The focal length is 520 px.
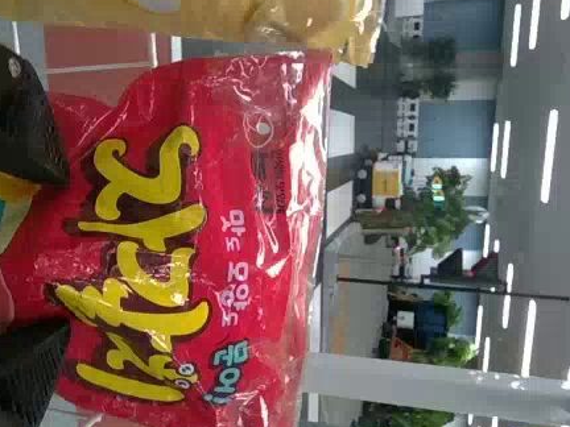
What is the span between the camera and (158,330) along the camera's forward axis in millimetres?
160

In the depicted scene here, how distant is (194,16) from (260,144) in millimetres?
66

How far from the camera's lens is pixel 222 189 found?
162mm

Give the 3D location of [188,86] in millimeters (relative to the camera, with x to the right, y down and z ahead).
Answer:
(-30, -39, 160)

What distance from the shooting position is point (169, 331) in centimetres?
16.0

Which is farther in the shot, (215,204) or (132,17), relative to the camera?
(132,17)

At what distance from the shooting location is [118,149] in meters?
0.16

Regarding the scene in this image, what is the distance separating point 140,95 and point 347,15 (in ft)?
0.28

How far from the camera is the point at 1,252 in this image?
158mm

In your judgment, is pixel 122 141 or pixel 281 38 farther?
pixel 281 38

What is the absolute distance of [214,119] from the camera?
16.1 centimetres

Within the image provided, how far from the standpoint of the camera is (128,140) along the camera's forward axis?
16.3 centimetres

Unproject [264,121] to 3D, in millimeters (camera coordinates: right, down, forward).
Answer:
(-7, -29, 166)

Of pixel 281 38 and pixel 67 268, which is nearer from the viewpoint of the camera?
pixel 67 268

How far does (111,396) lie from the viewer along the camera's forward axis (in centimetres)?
17.3

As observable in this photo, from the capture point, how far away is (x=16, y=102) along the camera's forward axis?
135 mm

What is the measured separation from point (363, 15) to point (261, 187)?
0.09m

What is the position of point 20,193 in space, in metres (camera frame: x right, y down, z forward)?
(-0.087, -0.007, 0.166)

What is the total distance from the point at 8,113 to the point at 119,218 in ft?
0.14

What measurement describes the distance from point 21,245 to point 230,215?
0.07 m

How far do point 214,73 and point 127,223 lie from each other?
0.05m
